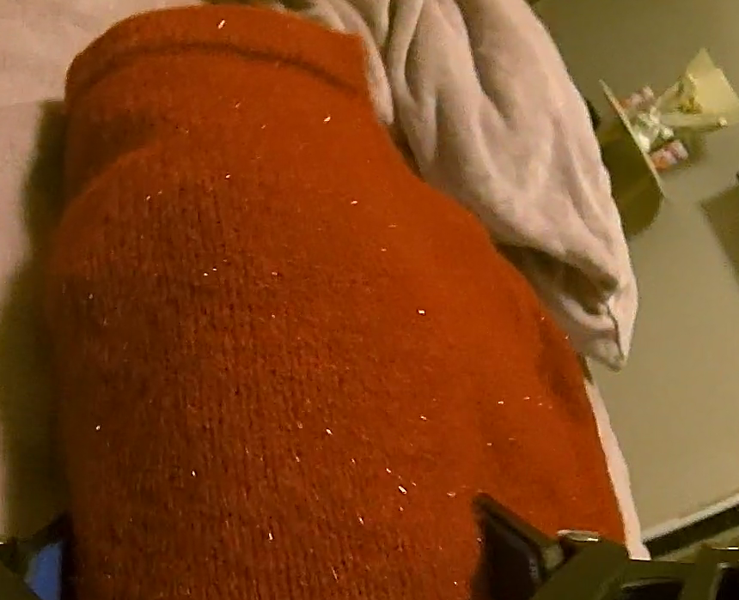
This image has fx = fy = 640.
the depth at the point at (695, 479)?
1682 millimetres
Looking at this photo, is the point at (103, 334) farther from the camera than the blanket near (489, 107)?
nope
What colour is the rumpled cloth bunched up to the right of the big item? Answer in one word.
Pink
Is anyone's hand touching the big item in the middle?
No, no hand is visible.
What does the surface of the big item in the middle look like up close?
It has a fuzzy, ribbed knit texture dotted with small shiny flecks.
